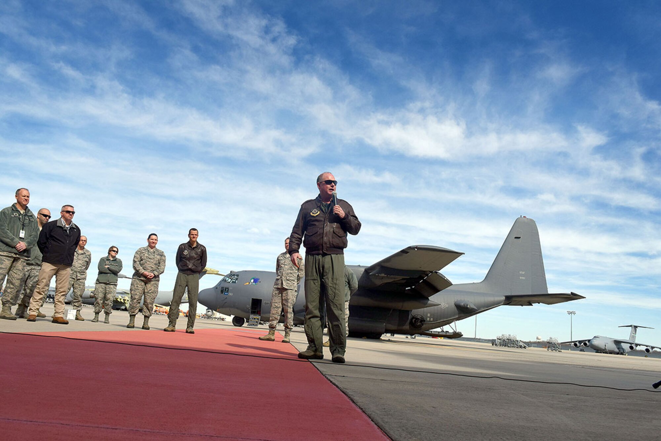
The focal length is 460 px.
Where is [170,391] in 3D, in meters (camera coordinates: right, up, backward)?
(-0.71, -0.76, -2.05)

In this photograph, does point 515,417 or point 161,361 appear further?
point 161,361

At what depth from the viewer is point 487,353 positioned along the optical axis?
11.1m

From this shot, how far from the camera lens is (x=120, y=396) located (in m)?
1.83

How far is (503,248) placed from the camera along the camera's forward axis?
17.6 meters

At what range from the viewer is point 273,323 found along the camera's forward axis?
7742 millimetres

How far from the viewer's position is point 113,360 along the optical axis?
3.01 metres

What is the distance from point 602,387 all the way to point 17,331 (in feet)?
17.5

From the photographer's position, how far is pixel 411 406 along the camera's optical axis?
6.96 feet

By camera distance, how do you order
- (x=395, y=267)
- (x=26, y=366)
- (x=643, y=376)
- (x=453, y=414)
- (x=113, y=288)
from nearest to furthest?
(x=453, y=414) → (x=26, y=366) → (x=643, y=376) → (x=113, y=288) → (x=395, y=267)

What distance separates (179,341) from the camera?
5398 mm

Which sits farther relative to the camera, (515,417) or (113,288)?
(113,288)

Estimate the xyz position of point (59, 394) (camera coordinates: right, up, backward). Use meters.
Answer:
(-1.03, -0.66, -1.75)

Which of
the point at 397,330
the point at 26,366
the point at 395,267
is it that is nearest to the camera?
the point at 26,366

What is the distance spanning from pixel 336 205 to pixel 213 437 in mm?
3320

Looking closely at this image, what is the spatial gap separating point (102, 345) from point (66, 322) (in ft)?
11.7

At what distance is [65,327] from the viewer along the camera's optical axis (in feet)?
20.6

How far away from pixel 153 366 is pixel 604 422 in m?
2.49

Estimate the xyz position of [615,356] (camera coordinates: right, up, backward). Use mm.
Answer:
(15727, -7494, -25375)

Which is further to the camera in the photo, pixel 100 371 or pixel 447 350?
pixel 447 350

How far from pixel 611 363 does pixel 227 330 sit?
9523 mm

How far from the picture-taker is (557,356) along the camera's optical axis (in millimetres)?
15047

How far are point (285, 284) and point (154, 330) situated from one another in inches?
101
